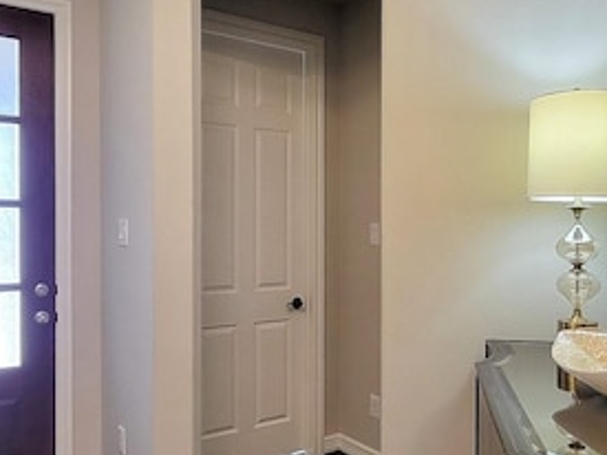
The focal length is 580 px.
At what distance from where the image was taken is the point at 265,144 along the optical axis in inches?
120

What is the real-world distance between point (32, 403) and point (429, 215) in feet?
6.39

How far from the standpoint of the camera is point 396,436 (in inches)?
81.5

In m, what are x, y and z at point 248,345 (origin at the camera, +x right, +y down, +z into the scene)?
(-0.28, 0.62, 3.02)

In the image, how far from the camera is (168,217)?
2256 mm

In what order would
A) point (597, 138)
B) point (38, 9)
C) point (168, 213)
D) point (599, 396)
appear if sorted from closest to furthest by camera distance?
point (599, 396) < point (597, 138) < point (168, 213) < point (38, 9)

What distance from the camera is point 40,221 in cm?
267

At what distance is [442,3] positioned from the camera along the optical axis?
205 cm

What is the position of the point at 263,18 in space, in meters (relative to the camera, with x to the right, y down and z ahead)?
(-0.20, -1.07, 3.00)

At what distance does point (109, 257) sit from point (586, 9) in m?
2.17

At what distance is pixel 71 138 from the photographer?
2.73 meters

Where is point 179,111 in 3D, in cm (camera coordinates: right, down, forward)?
(-47, -44, 224)

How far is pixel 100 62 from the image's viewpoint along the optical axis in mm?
2782

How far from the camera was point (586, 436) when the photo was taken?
1.05m

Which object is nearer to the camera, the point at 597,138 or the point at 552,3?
the point at 597,138

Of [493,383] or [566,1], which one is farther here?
[566,1]

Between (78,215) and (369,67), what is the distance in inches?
64.0

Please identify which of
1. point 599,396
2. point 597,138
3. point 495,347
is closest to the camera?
point 599,396

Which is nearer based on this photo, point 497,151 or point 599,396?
point 599,396

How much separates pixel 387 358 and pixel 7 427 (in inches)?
67.7

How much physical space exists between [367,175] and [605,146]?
1535 mm

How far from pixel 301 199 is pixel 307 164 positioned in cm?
20

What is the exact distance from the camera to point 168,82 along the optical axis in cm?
224
